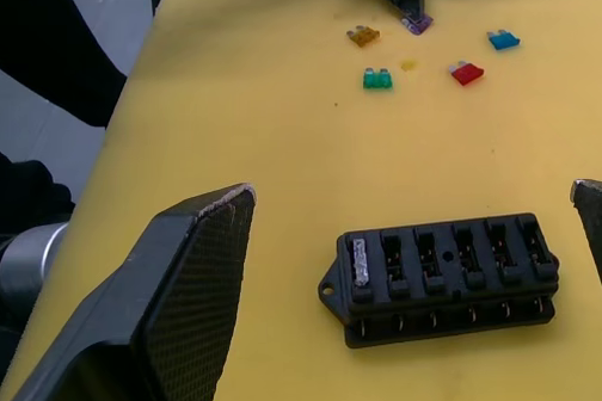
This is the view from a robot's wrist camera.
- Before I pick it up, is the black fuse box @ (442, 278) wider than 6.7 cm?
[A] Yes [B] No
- B
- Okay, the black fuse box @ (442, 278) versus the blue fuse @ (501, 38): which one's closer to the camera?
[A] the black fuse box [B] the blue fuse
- A
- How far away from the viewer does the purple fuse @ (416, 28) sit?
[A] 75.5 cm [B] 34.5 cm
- B
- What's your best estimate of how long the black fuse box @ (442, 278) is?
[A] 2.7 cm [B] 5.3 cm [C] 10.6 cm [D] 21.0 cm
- C
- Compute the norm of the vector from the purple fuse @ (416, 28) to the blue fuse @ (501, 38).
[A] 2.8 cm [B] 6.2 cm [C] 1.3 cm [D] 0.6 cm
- B
